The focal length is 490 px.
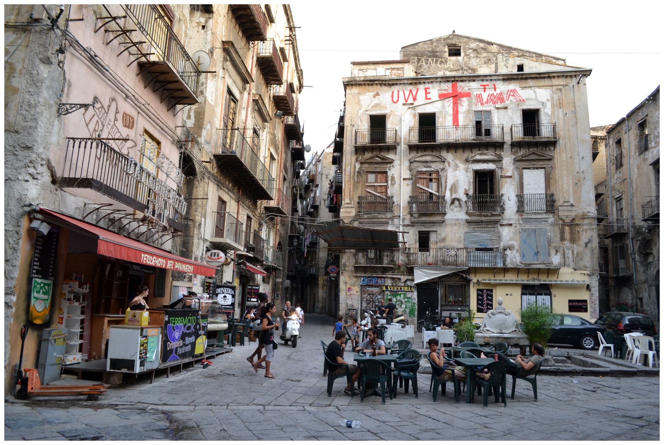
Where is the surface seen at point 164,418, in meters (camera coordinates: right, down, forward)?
(-2.27, 2.66, 6.57)

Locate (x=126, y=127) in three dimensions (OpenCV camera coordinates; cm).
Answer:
(-470, -218, 1111)

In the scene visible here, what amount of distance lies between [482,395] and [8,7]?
10.5m

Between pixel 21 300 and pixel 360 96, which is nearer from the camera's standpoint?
pixel 21 300

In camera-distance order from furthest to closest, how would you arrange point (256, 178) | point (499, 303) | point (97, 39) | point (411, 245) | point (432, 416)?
1. point (411, 245)
2. point (256, 178)
3. point (499, 303)
4. point (97, 39)
5. point (432, 416)

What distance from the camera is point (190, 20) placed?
16.5 metres

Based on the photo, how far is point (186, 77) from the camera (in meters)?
14.3

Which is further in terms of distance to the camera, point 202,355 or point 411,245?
point 411,245

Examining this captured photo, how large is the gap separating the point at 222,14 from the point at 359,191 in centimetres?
1319

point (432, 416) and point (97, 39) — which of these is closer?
point (432, 416)

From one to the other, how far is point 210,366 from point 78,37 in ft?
23.9

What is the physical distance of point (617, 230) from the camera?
30.7 m

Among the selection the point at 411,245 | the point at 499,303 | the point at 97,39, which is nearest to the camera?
the point at 97,39

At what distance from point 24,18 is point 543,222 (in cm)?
2479

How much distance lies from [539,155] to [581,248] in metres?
5.55

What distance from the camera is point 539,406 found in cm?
793

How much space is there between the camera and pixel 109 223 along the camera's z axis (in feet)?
33.8

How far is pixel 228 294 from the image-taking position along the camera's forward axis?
1656 centimetres

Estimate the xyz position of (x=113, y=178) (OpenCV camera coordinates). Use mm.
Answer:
(-4379, -889, 9758)

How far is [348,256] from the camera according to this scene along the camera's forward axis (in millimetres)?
27141

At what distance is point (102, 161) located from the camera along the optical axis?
31.5 ft

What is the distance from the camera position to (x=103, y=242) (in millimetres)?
7605

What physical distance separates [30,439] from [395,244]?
22036 mm
